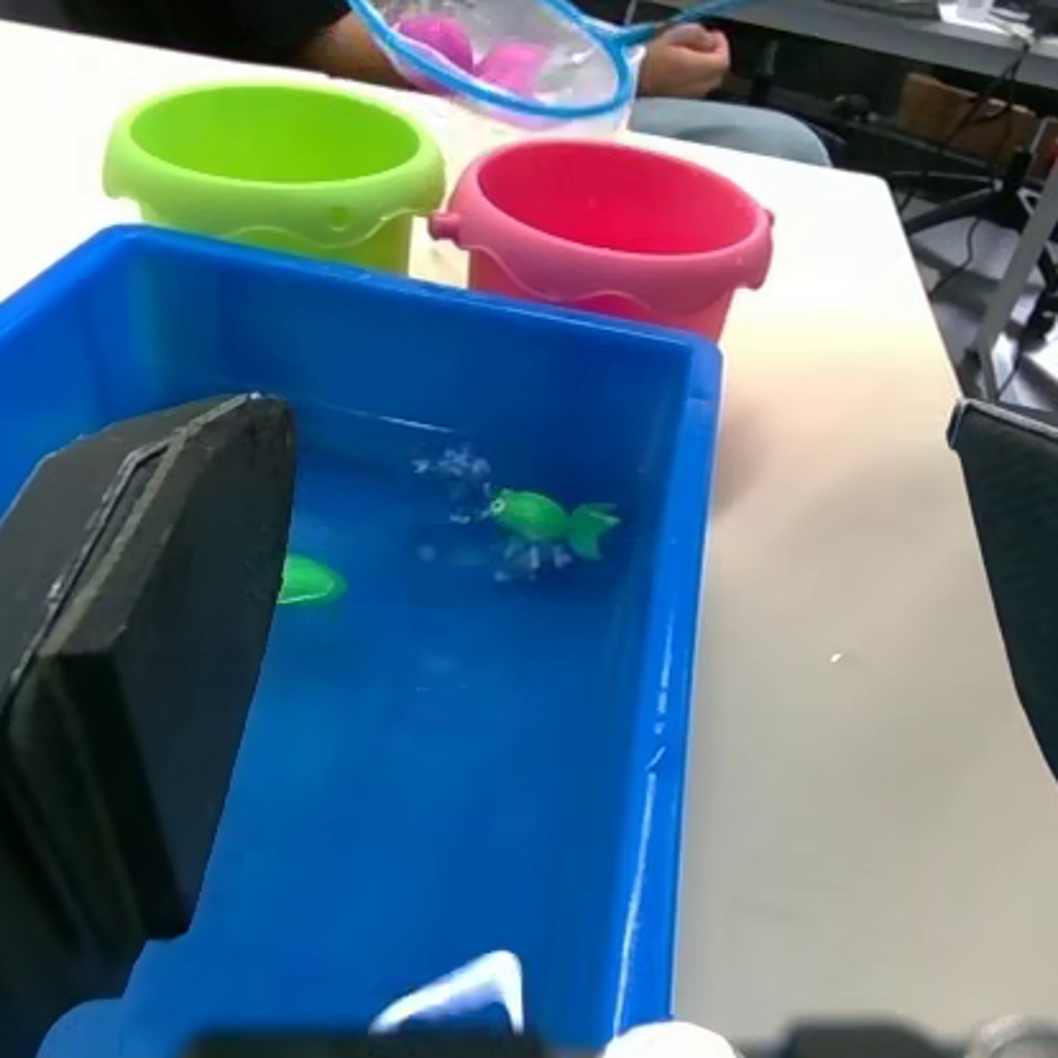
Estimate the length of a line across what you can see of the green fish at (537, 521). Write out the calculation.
Real size ≈ 3.7 cm
Edge pixels: (488, 514), (606, 533)
Size in the image = √((606 − 488)² + (533 − 514)²) = 120 px
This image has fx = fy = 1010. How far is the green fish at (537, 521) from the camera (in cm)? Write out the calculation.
Distance from the camera = focal length × real size ÷ size in the image = 1010 × 3.7 ÷ 120 = 31.1 cm
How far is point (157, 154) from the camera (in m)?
0.362
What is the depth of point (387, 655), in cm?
26.5
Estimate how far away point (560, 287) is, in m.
0.318
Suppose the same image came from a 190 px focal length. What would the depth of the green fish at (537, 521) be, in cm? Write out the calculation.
Distance from the camera = focal length × real size ÷ size in the image = 190 × 3.7 ÷ 120 = 5.9 cm
